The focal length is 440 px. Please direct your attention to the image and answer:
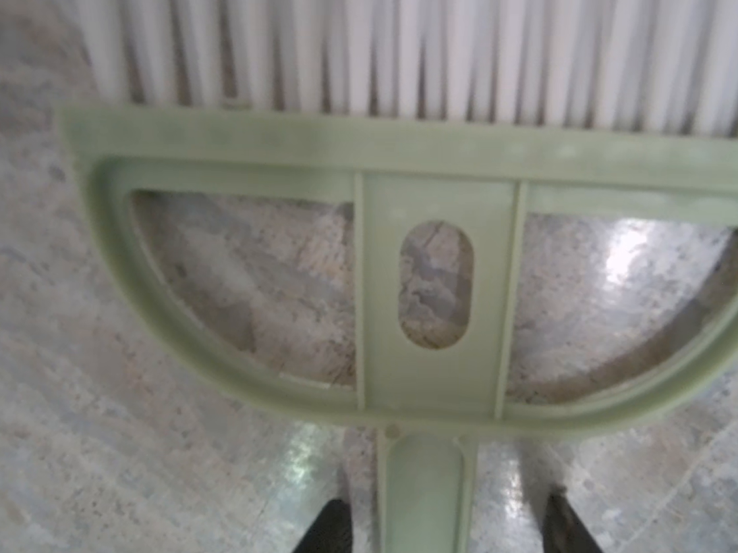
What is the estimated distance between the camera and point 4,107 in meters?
0.080

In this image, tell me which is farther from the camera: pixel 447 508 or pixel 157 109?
pixel 447 508

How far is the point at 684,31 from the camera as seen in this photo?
0.177 ft

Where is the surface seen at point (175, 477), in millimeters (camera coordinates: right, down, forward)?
(-40, 41, 105)

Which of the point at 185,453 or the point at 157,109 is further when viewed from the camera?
the point at 185,453

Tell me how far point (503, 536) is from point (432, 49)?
9.2 centimetres

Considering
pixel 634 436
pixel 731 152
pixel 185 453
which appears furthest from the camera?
pixel 185 453

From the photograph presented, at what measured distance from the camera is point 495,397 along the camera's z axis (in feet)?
0.250

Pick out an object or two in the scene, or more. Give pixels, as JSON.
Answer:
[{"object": "green brush", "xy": [443, 167]}]

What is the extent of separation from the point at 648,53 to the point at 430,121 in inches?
1.25

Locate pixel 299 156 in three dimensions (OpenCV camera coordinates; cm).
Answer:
(-0.9, -1.6, 6.5)

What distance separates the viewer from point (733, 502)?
0.081 m

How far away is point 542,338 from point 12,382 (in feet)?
0.347

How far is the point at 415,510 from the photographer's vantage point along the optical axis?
3.57 inches

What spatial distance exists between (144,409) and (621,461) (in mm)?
97

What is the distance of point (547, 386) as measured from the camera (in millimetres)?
79

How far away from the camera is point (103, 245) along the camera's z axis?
7.8 cm

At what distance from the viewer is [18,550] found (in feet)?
0.403
